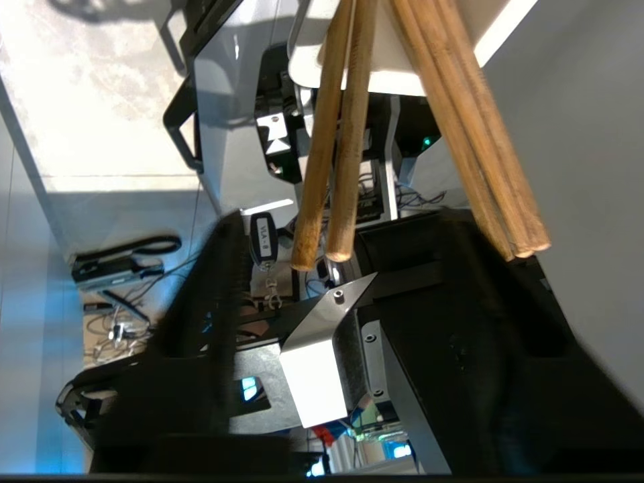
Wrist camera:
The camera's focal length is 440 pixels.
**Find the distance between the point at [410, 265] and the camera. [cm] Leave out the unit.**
44.2

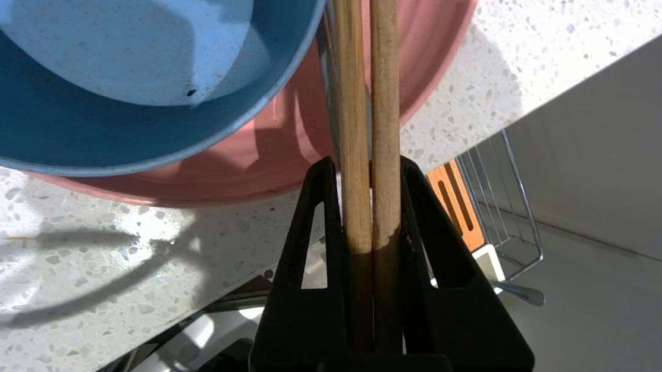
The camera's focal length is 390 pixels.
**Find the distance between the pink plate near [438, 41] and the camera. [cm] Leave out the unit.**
15.0

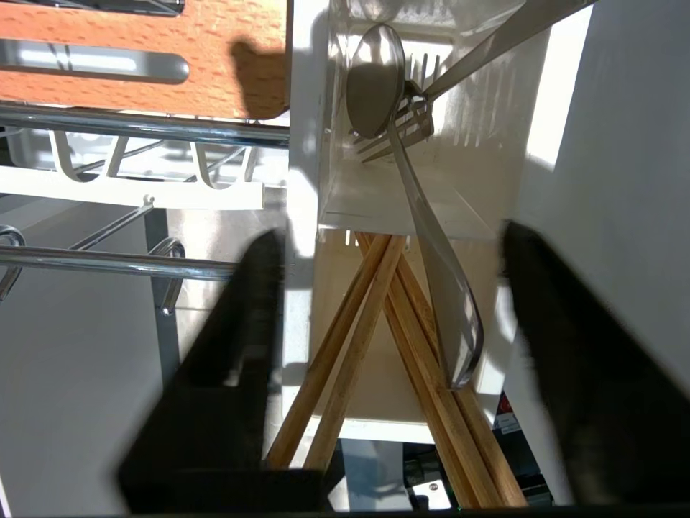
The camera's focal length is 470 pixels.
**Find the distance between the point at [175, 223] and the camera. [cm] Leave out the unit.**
75.4

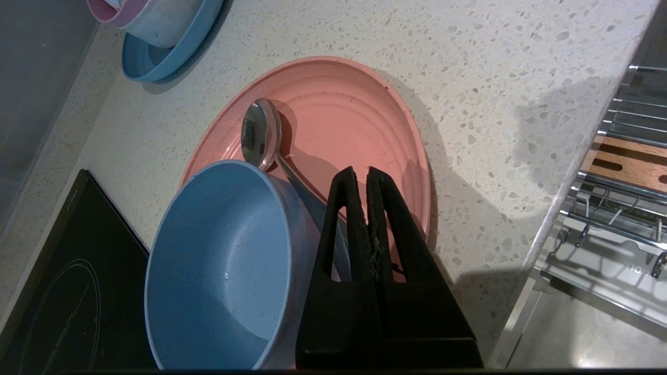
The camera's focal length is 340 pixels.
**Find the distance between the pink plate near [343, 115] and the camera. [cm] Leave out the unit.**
22.0

